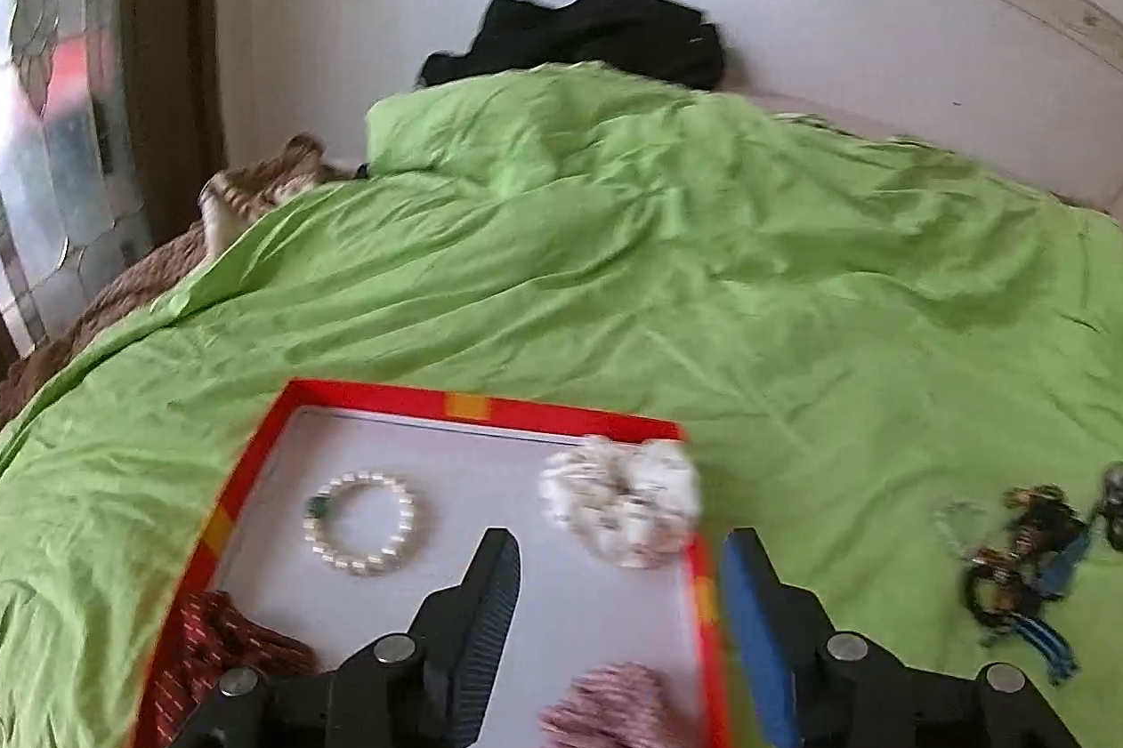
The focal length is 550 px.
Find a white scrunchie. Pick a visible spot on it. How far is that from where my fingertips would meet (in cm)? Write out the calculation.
Where the fingertips would meet: at (622, 545), depth ~ 13.1 cm
White scrunchie: at (624, 497), depth ~ 29.4 cm
Forward = object depth - fingertip depth = 29.4 - 13.1 = 16.3 cm
Right of the fingertips ~ 0.0 cm
Down from the fingertips ~ 1.7 cm
Straight-line distance = sqrt(forward**2 + right**2 + down**2) = sqrt(16.3**2 + 0.0**2 + 1.7**2) = 16.4 cm
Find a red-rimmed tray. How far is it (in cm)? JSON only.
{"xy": [486, 404], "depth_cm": 34.1}
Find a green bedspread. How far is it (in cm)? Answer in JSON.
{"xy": [717, 270], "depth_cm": 56.6}
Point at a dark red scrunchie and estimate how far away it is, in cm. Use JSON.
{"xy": [219, 653], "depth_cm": 17.4}
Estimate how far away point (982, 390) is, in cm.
49.4
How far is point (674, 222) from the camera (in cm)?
56.2
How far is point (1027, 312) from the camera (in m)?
0.540
